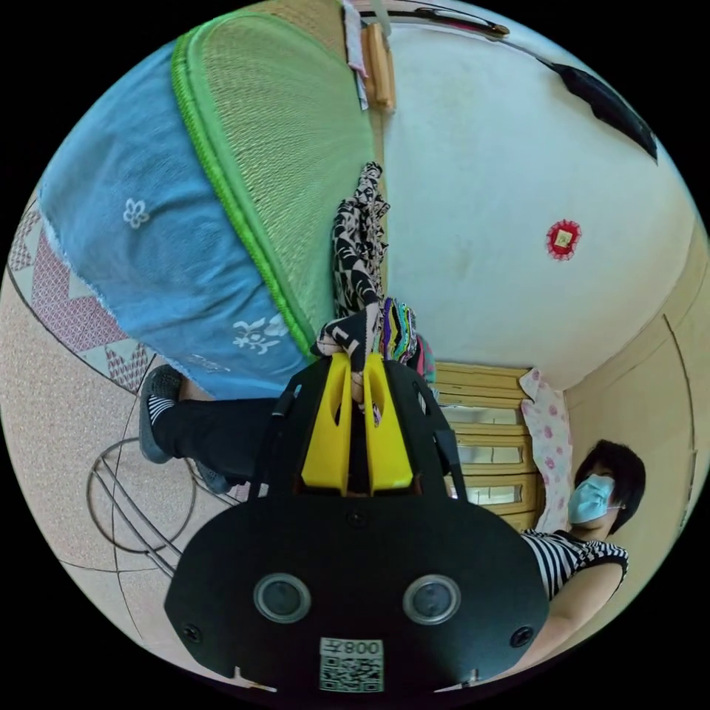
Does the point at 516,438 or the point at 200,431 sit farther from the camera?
The point at 516,438.
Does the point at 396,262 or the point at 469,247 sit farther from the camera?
The point at 396,262.
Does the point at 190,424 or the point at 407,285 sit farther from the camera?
The point at 407,285.
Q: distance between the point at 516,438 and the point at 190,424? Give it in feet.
About 8.8 feet.
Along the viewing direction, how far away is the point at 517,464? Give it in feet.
About 5.5 feet.
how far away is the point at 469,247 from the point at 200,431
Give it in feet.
About 5.5 feet.
